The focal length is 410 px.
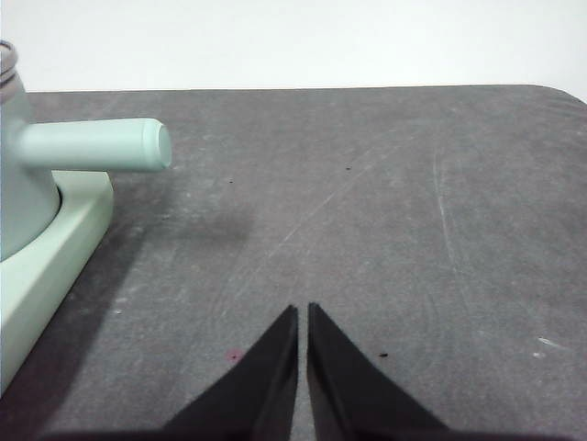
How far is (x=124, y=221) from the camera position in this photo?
0.37 m

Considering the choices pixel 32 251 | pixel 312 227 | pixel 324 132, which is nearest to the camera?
pixel 32 251

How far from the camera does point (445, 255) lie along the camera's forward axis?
0.33m

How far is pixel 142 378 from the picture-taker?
0.24 metres

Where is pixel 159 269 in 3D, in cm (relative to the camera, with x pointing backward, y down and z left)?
(-31.7, 3.9, 10.8)

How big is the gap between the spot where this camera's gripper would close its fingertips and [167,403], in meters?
0.14

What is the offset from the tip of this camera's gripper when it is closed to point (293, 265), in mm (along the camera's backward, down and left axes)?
(-198, 7, 7)

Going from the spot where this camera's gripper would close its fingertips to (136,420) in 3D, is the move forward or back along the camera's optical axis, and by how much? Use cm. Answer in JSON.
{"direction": "forward", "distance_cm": 9.5}

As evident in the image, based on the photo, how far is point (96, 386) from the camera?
0.23m

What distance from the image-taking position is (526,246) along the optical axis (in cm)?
34.0

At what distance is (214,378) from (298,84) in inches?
21.56

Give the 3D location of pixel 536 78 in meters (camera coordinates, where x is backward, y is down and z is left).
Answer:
(-0.681, -0.230, -0.386)

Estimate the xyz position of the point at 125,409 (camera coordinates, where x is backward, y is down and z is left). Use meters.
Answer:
(-0.223, 0.102, 0.094)

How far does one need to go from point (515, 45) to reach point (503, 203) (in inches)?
15.44

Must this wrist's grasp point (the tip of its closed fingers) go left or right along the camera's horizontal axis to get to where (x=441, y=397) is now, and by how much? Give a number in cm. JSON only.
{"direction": "right", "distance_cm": 7.7}

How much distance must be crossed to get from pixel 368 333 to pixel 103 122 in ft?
0.67

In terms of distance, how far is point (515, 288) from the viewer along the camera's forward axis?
0.30m

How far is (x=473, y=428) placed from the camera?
0.706 ft

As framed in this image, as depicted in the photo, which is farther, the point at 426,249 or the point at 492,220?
the point at 492,220

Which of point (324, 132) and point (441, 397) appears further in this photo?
point (324, 132)

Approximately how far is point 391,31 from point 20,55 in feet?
1.93

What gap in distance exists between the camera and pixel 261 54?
2.167ft

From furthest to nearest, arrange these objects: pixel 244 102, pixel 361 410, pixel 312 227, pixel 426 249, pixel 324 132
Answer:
pixel 244 102 → pixel 324 132 → pixel 312 227 → pixel 426 249 → pixel 361 410

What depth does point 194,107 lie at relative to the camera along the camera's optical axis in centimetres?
62.2

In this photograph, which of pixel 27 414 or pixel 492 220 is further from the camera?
pixel 492 220

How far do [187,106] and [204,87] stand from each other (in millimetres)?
80

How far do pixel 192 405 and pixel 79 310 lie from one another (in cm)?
24.9
